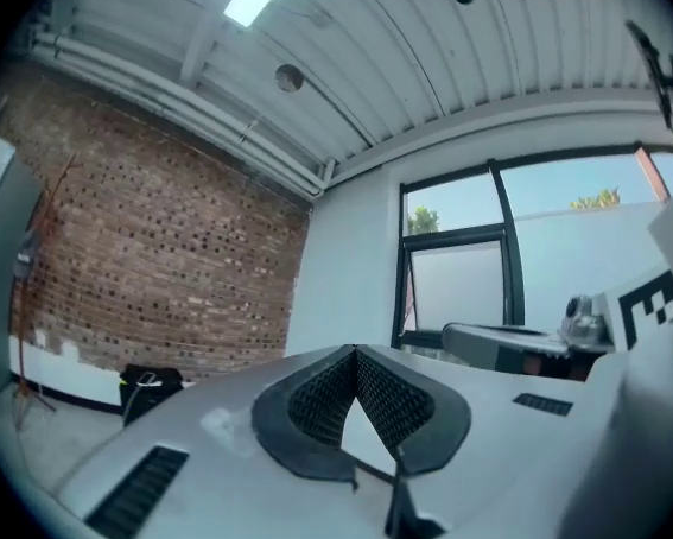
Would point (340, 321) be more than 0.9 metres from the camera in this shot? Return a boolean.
True
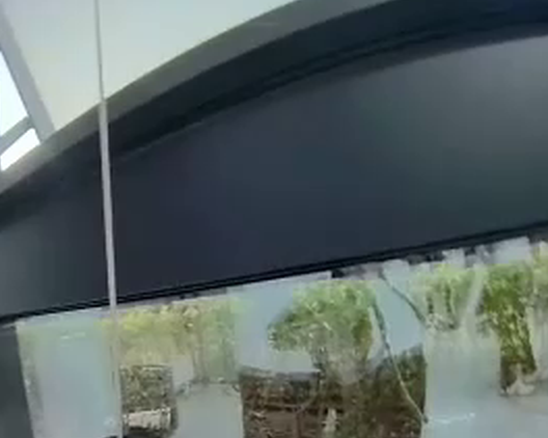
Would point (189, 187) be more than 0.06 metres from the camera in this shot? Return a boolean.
True
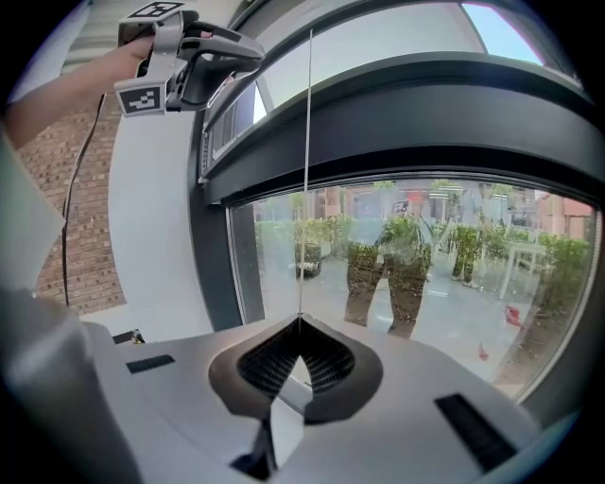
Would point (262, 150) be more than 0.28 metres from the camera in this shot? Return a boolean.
False
